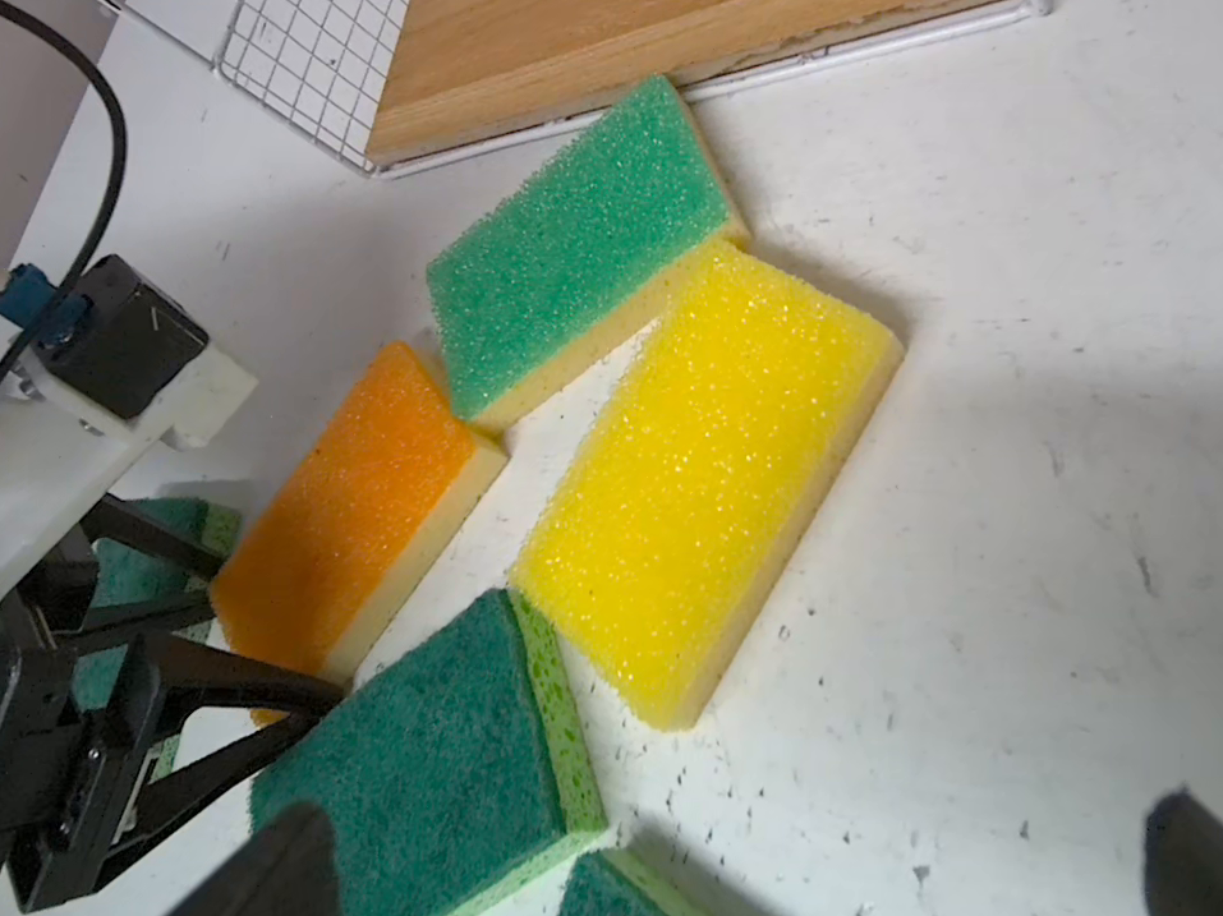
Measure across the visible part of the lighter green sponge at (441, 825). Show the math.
True size ≈ 7.6 cm
Edges: (355, 694), (493, 904)
Apparent size = √((493 - 355)² + (904 - 694)²) = 251 px
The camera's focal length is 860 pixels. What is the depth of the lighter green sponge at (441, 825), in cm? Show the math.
Distance from the camera = focal length × true size / apparent size = 860 × 7.6 / 251 = 26.0 cm
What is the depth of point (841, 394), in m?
0.226
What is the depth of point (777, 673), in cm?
22.8
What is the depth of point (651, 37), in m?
0.319
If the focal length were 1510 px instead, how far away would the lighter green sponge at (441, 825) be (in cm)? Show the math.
Distance from the camera = focal length × true size / apparent size = 1510 × 7.6 / 251 = 45.7 cm
